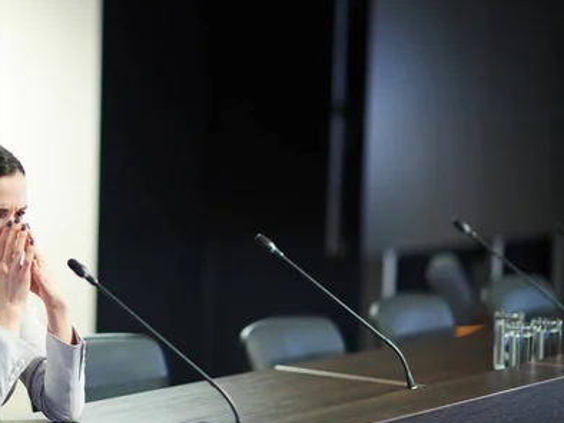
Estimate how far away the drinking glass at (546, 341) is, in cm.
345.7
